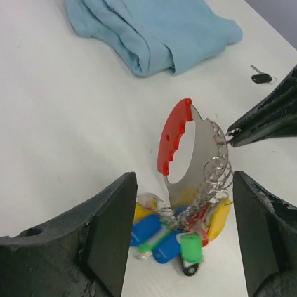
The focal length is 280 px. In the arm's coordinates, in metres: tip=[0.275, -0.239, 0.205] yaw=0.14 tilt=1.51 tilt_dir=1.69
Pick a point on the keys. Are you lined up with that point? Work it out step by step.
Keys: at (177, 237)
Going straight down, the gripper lands at: (128, 258)
Offset right in the picture ≈ 0.045 m
Offset up in the picture ≈ 0.017 m
Picture right, in the arm's axes = (cos(yaw), sin(yaw)) = (cos(0.14), sin(0.14)) = (0.990, 0.140)
Picture up, in the arm's axes = (-sin(yaw), cos(yaw)) = (-0.140, 0.990)
Move = offset right · picture right + offset up · picture up = 0.045 · (0.990, 0.140) + 0.017 · (-0.140, 0.990) = (0.042, 0.023) m
Goal = tip + move = (0.275, -0.239) + (0.042, 0.023) = (0.317, -0.216) m
Length of the move = √(0.042² + 0.023²) = 0.048 m
Lined up (within 0.02 m)? 0.048 ≥ 0.02, so no
